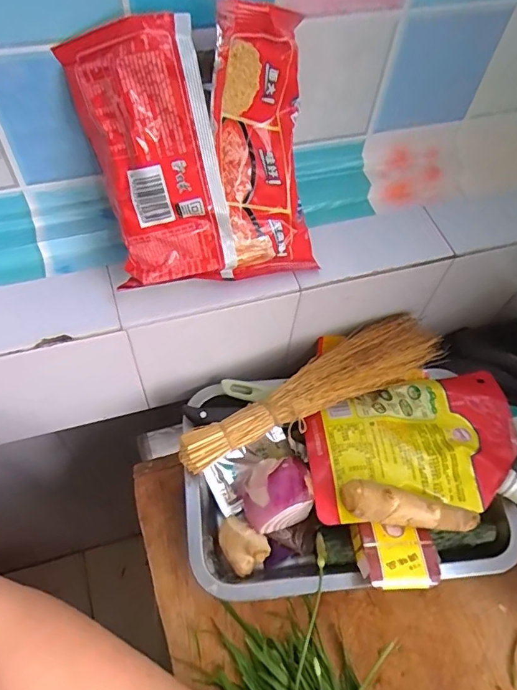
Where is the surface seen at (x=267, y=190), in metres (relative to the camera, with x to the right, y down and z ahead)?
(0.006, -0.118, 0.387)

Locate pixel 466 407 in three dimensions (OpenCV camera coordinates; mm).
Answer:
(206, 62, 491)

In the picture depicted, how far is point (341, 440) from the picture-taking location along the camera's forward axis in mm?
450

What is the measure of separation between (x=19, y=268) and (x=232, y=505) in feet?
0.926

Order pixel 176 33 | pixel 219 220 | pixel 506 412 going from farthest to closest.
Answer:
1. pixel 506 412
2. pixel 219 220
3. pixel 176 33

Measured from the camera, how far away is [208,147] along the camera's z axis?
350 millimetres

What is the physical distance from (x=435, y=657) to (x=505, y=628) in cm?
7.2

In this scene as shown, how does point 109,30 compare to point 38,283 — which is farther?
point 38,283

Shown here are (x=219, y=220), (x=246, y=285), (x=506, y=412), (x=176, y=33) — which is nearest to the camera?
(x=176, y=33)

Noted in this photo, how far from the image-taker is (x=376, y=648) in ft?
1.365

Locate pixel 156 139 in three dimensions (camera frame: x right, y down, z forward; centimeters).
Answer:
(-6.9, -13.7, 34.0)

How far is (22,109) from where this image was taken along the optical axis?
349 mm

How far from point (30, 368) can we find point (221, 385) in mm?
178

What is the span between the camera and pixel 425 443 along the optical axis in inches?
17.77

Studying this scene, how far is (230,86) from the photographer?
0.341m

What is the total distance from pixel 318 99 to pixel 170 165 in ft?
0.506

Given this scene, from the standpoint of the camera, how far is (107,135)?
1.120 feet

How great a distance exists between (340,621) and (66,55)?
1.595 ft

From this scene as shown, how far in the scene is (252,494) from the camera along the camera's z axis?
439 mm

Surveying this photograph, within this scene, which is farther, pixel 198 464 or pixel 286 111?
pixel 198 464

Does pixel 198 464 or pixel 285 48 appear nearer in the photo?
pixel 285 48

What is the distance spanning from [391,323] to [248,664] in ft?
1.098

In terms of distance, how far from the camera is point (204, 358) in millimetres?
470
